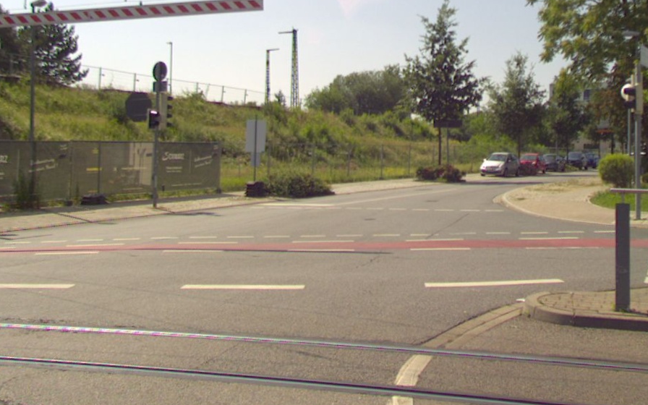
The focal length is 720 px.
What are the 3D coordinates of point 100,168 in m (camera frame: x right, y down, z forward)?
(-7.17, -1.12, 23.78)

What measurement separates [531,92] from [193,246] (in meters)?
43.5

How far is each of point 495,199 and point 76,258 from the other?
621 inches

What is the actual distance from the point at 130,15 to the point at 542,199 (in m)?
13.7

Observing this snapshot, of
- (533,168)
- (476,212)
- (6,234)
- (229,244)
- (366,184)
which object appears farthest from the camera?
(533,168)

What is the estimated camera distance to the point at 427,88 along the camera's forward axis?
127 feet

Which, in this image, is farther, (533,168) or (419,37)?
(533,168)

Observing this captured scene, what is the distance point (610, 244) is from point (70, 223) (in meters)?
13.2

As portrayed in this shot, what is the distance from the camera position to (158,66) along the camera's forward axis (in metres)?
22.1

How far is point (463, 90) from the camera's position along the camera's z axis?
38.7 meters

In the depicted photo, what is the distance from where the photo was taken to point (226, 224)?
17.3m

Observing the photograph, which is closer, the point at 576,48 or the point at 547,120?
the point at 576,48

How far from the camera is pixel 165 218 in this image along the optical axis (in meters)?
20.3

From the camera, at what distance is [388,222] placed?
54.8 ft

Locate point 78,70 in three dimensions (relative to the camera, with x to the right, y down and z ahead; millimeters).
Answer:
(-22293, -11759, 66285)

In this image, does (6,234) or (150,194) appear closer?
(6,234)

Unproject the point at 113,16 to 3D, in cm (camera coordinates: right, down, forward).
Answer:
(-406, -349, 1395)

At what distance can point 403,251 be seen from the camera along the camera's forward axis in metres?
11.3

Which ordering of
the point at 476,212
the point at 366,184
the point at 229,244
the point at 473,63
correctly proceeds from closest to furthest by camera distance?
the point at 229,244, the point at 476,212, the point at 366,184, the point at 473,63

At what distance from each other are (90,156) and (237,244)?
12.2 m

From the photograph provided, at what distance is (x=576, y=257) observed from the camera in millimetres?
10134

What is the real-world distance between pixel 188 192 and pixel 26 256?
16.1 metres

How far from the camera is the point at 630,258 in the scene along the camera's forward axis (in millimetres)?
9903
